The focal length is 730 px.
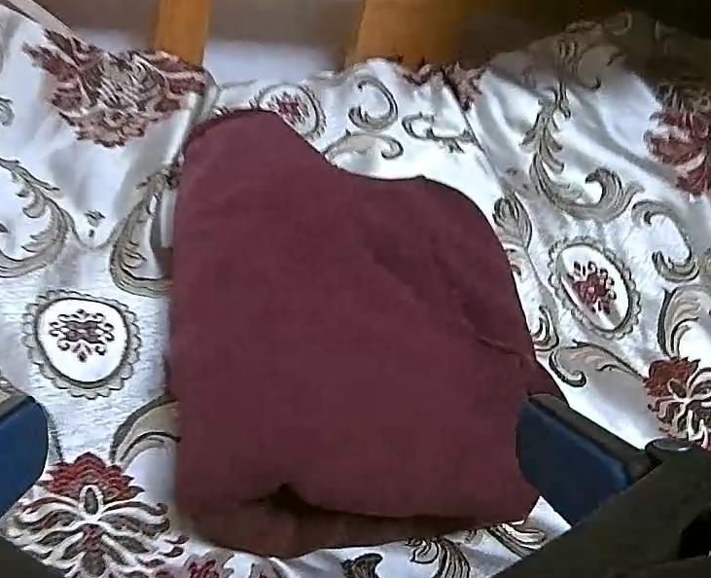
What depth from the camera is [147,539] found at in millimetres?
290

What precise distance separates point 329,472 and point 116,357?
0.479 feet

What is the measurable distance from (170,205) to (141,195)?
0.023 metres

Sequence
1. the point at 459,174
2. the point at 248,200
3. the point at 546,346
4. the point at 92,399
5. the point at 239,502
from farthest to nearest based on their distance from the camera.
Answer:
1. the point at 459,174
2. the point at 546,346
3. the point at 248,200
4. the point at 92,399
5. the point at 239,502

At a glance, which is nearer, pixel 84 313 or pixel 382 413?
pixel 382 413

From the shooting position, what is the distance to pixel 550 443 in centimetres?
13.2

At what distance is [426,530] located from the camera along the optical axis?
12.37 inches

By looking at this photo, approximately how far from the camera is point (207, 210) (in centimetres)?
38.7

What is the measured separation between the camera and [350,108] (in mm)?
589

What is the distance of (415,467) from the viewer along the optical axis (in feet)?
0.945

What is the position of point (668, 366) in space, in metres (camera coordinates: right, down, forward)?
(0.206, 0.053, 0.444)

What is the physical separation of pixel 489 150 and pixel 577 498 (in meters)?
0.466

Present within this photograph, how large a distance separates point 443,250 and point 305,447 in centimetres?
17.5

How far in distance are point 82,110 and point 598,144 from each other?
40.9 cm

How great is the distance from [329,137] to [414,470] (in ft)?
1.098

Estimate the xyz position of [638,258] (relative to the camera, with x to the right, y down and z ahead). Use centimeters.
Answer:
(20.5, -1.9, 49.8)

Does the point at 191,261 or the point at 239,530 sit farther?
the point at 191,261

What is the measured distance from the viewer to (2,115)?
1.543 feet

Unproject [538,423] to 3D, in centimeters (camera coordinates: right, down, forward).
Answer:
(3.6, 2.7, 13.8)

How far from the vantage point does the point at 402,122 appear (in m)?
0.583

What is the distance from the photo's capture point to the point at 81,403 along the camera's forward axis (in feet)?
1.091

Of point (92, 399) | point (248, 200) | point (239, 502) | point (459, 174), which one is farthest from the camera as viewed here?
point (459, 174)
